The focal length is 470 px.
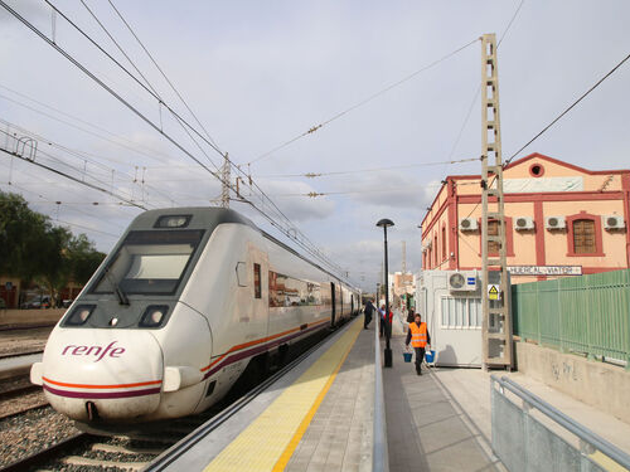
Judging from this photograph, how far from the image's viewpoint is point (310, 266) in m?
16.7

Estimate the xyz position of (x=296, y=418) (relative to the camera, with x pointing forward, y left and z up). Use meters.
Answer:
(6.61, 0.26, -2.55)

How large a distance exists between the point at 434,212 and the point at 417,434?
30.7 m

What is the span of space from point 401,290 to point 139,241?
75.4 metres

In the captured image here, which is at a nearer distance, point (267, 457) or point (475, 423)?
point (267, 457)

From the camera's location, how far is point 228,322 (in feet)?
23.7

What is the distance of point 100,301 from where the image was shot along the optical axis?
6.69 meters

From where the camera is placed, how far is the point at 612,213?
28.4 meters

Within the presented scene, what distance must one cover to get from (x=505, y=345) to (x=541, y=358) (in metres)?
1.80

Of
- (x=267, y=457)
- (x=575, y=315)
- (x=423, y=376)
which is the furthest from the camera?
(x=423, y=376)

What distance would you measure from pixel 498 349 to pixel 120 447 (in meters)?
11.2

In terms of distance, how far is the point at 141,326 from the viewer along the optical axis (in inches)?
239

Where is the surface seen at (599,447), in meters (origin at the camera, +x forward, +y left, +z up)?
(3.14, -1.83, -1.37)

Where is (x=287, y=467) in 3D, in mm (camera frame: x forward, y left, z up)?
(4871, 282, -2385)

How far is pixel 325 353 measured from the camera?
14.2 metres

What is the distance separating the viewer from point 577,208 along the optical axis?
1123 inches

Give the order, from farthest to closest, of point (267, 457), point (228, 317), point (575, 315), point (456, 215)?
point (456, 215) > point (575, 315) > point (228, 317) > point (267, 457)

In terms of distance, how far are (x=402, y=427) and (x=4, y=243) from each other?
2928 centimetres

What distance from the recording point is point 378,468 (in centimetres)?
337

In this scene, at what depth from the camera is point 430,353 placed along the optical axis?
13.7 m

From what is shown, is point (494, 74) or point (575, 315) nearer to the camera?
point (575, 315)

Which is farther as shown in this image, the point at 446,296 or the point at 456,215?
the point at 456,215

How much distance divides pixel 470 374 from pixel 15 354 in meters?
15.1
